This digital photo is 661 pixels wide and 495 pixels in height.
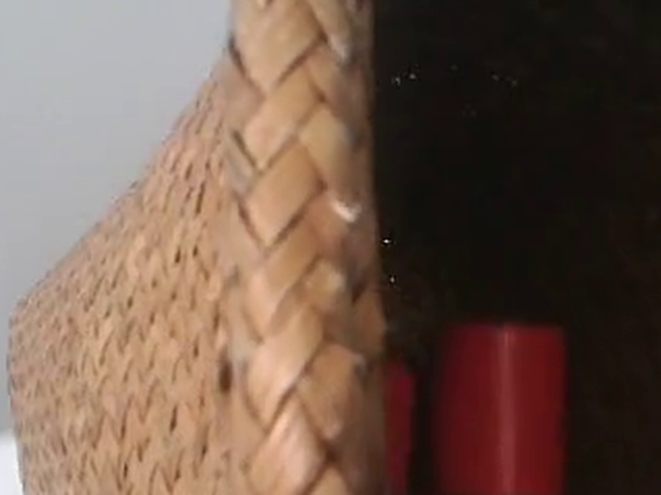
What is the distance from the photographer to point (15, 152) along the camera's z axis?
2.170 ft

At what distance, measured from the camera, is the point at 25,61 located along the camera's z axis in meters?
0.644

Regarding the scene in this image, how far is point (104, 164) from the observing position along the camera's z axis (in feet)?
2.286

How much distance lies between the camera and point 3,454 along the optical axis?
0.650m
